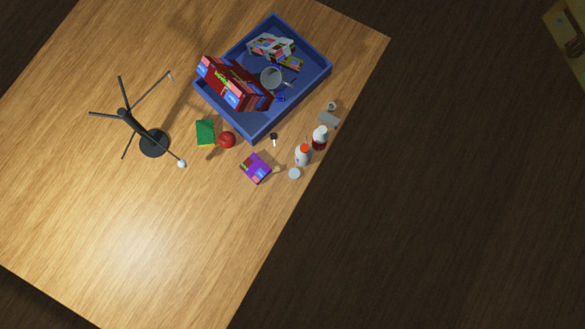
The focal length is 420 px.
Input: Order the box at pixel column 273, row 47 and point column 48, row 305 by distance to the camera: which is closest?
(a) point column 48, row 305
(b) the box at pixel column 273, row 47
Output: (b)
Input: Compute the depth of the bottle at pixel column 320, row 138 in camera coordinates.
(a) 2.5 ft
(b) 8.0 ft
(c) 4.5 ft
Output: (c)
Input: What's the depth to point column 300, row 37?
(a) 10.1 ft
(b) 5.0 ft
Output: (b)
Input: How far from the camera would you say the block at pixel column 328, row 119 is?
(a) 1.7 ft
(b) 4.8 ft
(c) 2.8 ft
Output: (b)
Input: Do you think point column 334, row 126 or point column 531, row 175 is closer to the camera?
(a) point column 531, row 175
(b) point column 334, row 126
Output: (b)
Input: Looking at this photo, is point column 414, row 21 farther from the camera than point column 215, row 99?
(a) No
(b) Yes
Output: (b)
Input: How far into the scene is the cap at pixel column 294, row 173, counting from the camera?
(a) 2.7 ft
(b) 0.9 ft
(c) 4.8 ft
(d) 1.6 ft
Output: (c)
